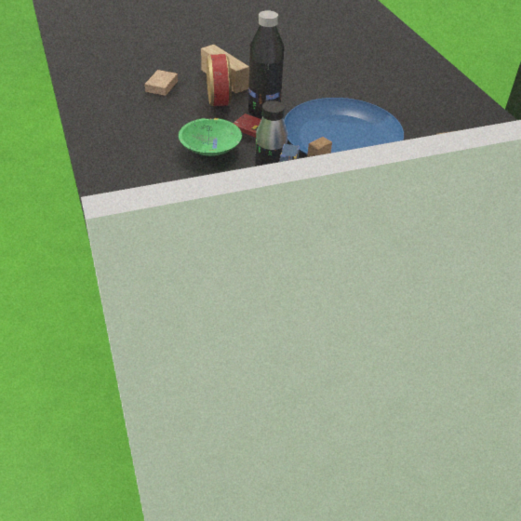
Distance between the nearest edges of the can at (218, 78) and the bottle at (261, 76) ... 3 cm
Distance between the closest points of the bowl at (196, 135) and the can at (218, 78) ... 5 cm
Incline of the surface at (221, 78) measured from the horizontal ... 58 degrees
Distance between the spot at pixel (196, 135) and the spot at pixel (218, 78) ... 11 cm
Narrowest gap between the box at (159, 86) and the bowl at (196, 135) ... 14 cm
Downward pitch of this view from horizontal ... 43 degrees
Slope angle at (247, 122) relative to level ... 0 degrees
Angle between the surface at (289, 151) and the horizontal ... 1 degree
